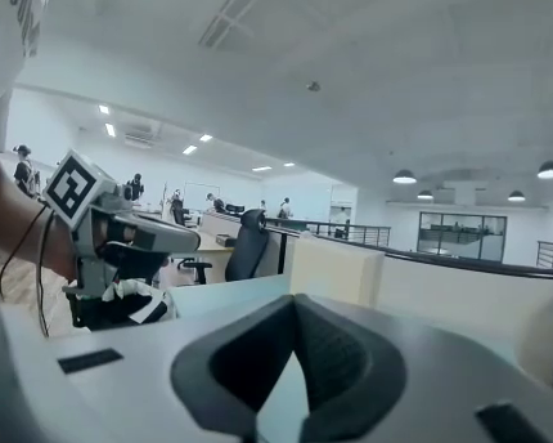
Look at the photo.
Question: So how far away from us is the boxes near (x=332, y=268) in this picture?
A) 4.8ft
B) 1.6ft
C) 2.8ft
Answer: B

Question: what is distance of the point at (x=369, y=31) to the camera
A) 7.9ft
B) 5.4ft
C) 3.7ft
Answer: B

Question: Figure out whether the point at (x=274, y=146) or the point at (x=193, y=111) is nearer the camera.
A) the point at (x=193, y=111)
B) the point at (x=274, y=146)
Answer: A

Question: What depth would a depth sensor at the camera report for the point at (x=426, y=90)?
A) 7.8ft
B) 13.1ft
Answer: A

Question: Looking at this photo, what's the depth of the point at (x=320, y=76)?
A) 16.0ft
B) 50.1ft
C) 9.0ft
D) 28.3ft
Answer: C

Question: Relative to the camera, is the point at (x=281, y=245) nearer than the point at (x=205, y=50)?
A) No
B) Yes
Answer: B

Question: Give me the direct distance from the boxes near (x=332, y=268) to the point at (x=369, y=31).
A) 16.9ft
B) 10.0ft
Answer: B

